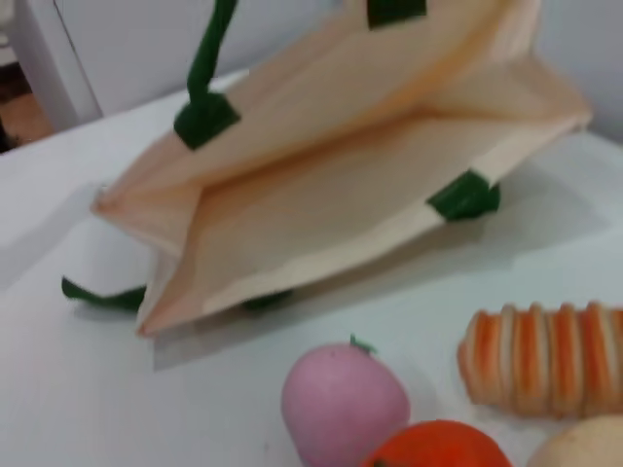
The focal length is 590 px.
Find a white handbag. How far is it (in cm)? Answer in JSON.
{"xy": [331, 195], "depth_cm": 46.8}
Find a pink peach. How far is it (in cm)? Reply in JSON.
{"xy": [343, 403], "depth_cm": 28.7}
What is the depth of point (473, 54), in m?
0.43
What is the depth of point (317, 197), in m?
0.47
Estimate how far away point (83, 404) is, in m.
0.39
